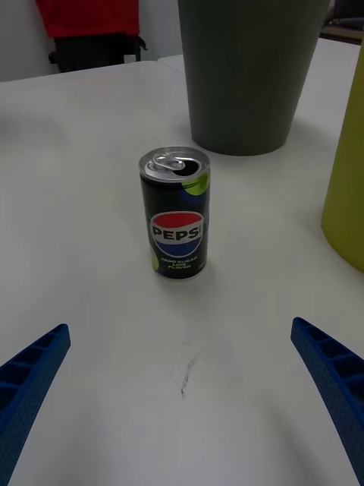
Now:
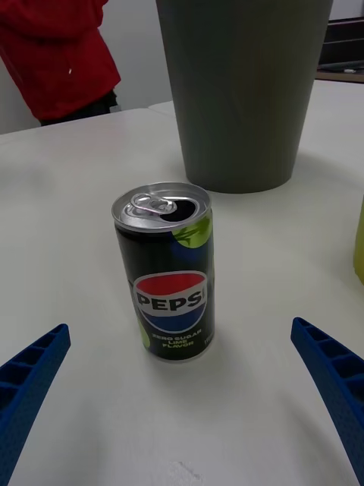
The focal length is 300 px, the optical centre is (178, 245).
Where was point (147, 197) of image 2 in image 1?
[164, 157]
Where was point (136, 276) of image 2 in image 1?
[153, 214]
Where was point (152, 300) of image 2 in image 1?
[164, 231]
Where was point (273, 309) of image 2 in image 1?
[252, 249]
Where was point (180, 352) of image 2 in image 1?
[180, 273]
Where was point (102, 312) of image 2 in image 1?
[121, 244]
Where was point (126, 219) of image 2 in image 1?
[148, 172]
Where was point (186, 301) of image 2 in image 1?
[188, 234]
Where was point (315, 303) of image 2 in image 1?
[285, 247]
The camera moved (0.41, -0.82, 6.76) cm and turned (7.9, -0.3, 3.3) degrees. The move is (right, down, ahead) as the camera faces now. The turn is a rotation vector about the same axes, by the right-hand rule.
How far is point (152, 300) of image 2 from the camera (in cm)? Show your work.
Match in image 1: (164, 231)
Lens distortion: small
Without the rotation = (164, 231) rotated by (-7.9, 0.3, -3.3) degrees = (166, 273)
Parallax in y = 273 - 300 = -27 px
Pixels from centre = 273 - 245 = 28 px
Depth = (focal length · move down - pixels from centre · move ahead) / parallax = (300 · (-0.82) - 28 · 6.76) / (-27) = (-246 - 189.28) / (-27) = -435.28 / (-27) = 16.1 cm
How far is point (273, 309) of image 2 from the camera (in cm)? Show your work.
Match in image 1: (252, 249)
Lens distortion: small
Without the rotation = (252, 249) rotated by (-7.9, 0.3, -3.3) degrees = (256, 286)
Parallax in y = 286 - 309 = -23 px
Pixels from centre = 286 - 245 = 41 px
Depth = (focal length · move down - pixels from centre · move ahead) / parallax = (300 · (-0.82) - 41 · 6.76) / (-23) = (-246 - 277.16) / (-23) = -523.16 / (-23) = 22.7 cm
